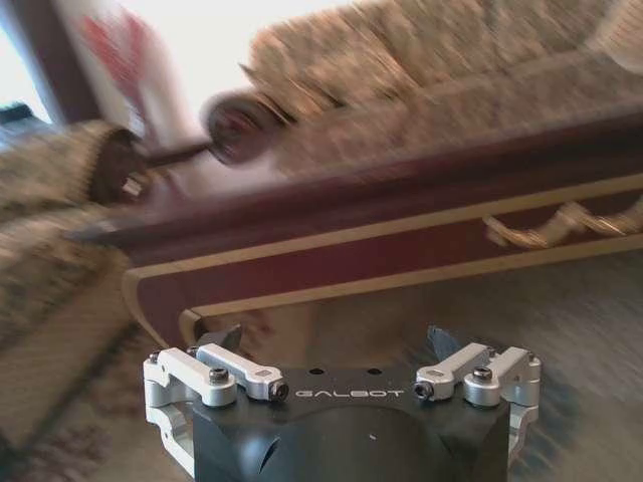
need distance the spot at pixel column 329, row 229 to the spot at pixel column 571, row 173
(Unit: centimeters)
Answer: 28.2 centimeters
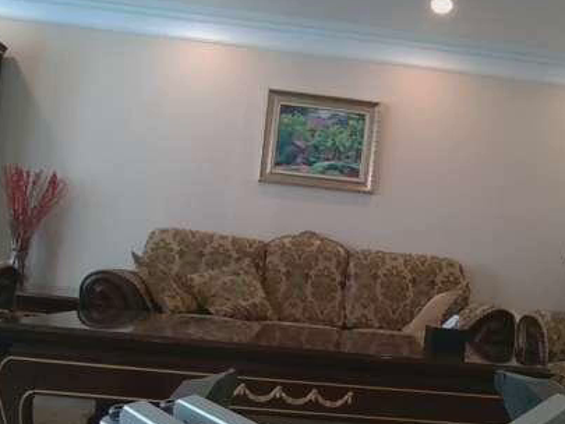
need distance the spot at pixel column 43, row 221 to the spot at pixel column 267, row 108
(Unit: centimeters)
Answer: 167.7 centimeters
